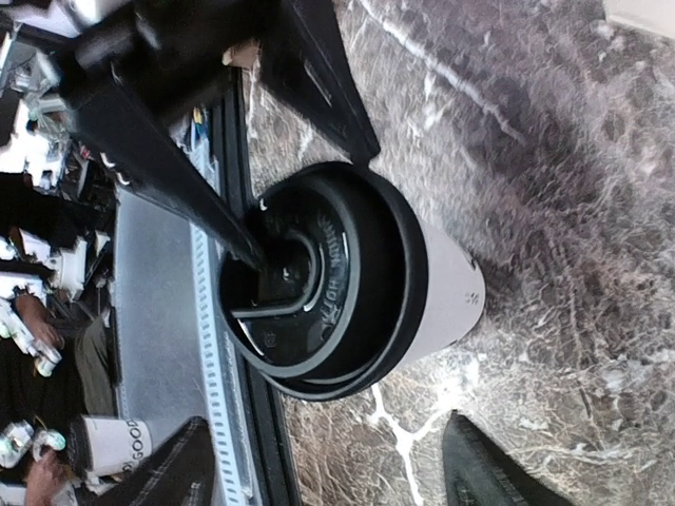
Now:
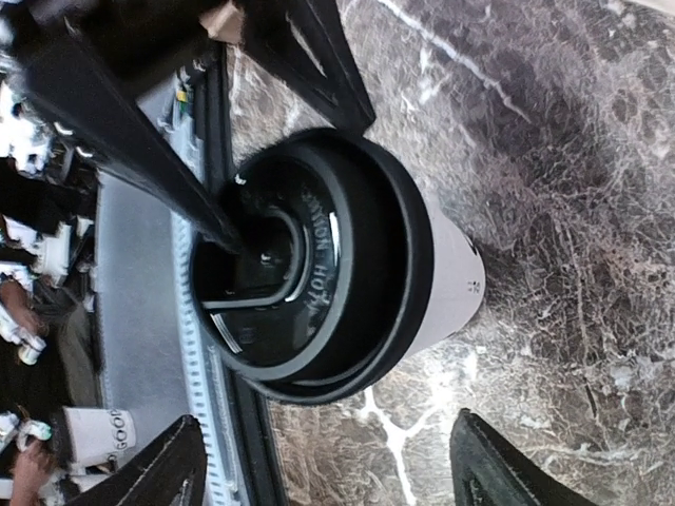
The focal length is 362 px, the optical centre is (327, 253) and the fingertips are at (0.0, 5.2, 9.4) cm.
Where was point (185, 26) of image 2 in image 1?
[211, 68]
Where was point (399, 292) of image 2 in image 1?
[398, 302]
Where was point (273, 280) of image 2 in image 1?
[293, 293]
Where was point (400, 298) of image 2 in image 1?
[399, 307]
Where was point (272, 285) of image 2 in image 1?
[292, 297]
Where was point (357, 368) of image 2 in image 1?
[363, 368]
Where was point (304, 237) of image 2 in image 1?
[320, 257]
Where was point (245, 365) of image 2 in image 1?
[267, 364]
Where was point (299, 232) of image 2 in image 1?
[316, 253]
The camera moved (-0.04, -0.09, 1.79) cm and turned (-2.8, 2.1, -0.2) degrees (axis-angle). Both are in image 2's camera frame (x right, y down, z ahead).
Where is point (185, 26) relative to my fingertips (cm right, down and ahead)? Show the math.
In image 1: (211, 68)
Lens distortion: too large to triangulate
Depth ≈ 11.1 cm
Right of the camera ≈ -5.4 cm
Down from the camera ≈ -8.6 cm
From the fingertips = (right, down, depth) − fingertips = (-5.4, -8.6, 11.1) − (0.0, 5.2, 9.4) = (-5.4, -13.8, 1.7) cm
If I closed now, would that point be between the fingertips? no
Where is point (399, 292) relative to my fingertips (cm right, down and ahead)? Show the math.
In image 1: (398, 302)
Lens distortion: small
With the camera's turn undone = (398, 302) rotated by (2.8, -2.1, 0.2) degrees = (384, 284)
Disparity in x = 384 − 399 = -15 px
Pixels from centre = 384 − 327 = 57 px
Depth = (focal length × move right − pixels from centre × move ahead) / disparity = (362 × (-0.04) − 57 × 1.79) / (-15) = (-14.48 − 102.03) / (-15) = -116.51 / (-15) = 7.8 cm
Right of the camera = (x − centre x) × depth / focal length = (399 − 327) × 7.8 / 362 = 1.6 cm
Down from the camera = (y − centre y) × depth / focal length = (292 − 253) × 7.8 / 362 = 0.8 cm
From the fingertips = (right, down, depth) − fingertips = (1.6, 0.8, 7.8) − (0.0, 5.2, 9.4) = (1.6, -4.4, -1.6) cm
If I closed now, would that point be between the fingertips? no
